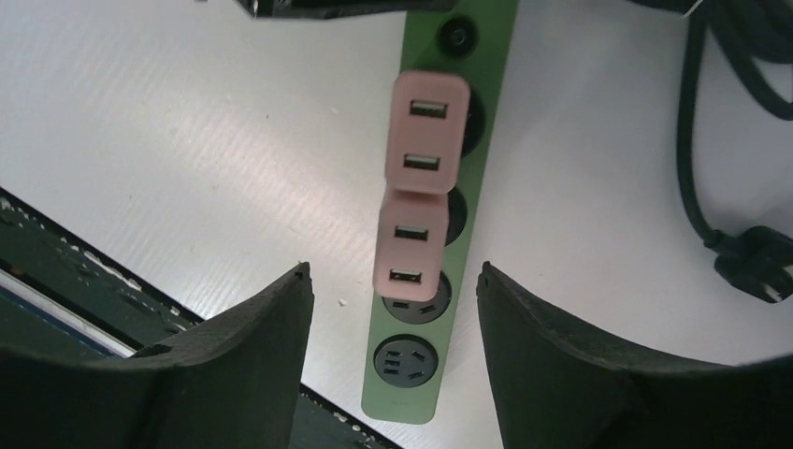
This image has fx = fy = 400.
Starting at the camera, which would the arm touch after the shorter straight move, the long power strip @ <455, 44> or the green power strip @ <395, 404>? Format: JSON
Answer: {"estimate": "the long power strip"}
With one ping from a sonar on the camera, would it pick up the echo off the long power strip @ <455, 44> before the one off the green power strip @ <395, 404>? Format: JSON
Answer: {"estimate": "yes"}
